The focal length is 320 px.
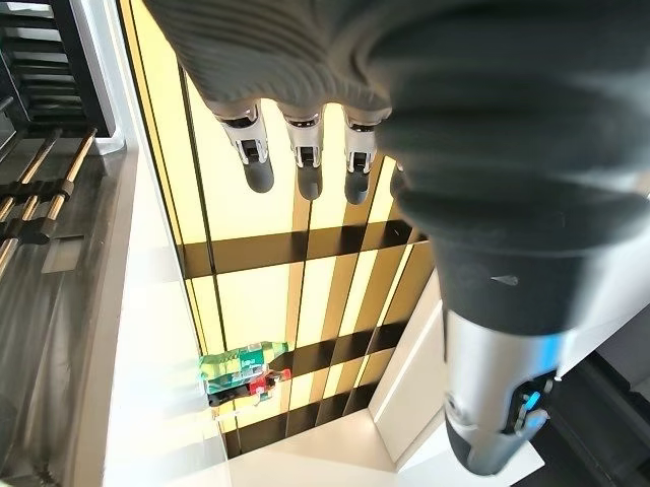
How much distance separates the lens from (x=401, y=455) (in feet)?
4.10

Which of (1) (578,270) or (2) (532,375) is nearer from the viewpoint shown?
(1) (578,270)

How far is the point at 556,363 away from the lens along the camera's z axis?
8.0 centimetres

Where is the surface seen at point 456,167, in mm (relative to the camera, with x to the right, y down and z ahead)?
(24, -18, 61)

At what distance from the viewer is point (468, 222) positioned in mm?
63

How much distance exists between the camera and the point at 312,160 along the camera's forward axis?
0.17m

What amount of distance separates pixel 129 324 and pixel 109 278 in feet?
0.12

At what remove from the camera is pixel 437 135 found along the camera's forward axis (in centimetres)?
6.1

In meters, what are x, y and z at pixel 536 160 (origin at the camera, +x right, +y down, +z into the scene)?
(0.035, -0.017, 0.054)

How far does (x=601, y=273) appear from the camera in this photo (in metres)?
0.06

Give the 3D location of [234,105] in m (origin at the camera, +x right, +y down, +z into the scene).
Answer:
(-0.030, -0.048, 0.097)

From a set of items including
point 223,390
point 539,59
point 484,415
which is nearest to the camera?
point 539,59

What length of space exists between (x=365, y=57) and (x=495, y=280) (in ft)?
0.17

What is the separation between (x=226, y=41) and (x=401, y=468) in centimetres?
151.0

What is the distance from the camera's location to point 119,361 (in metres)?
0.18

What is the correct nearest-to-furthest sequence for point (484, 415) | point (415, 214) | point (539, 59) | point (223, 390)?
point (539, 59) < point (415, 214) < point (484, 415) < point (223, 390)

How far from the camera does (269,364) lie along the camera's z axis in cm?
88.6

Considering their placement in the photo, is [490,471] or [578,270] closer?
[578,270]

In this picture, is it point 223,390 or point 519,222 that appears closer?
point 519,222

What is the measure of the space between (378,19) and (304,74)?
0.03 m

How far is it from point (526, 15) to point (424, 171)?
1.10 inches

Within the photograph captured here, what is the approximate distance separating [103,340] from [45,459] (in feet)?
0.21

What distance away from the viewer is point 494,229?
0.203 feet
